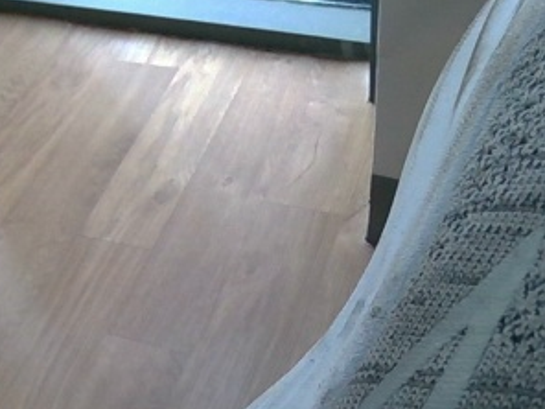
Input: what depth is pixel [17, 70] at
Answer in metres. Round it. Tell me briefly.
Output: Its depth is about 1.22 m.
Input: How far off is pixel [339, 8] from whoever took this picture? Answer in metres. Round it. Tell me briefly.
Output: Approximately 1.23 m.
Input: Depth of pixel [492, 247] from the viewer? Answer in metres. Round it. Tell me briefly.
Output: Maybe 0.09 m.
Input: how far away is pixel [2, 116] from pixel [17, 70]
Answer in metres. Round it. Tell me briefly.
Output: Somewhere around 0.12 m.
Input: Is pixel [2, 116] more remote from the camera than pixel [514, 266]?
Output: yes
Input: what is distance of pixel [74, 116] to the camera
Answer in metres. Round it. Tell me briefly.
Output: The camera is 1.12 m from pixel [74, 116].
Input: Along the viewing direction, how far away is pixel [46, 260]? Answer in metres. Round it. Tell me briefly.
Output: The camera is 0.91 m from pixel [46, 260].
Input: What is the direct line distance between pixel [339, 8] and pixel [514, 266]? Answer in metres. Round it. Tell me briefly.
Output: Straight line: 1.19 m.
